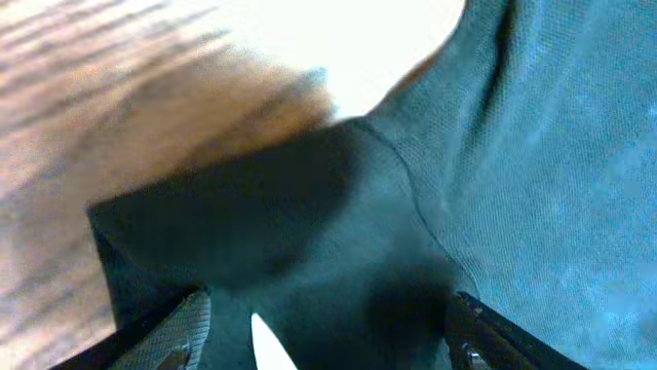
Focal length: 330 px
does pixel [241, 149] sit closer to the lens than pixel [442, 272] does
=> yes
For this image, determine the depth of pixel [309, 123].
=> roughly 90 mm
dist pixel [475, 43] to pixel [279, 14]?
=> roughly 53 mm
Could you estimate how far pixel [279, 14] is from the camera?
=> roughly 81 mm
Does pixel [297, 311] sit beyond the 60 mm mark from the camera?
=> yes
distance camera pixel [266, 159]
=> roughly 90 mm
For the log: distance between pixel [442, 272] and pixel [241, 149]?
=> roughly 74 mm
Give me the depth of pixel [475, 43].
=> roughly 91 mm
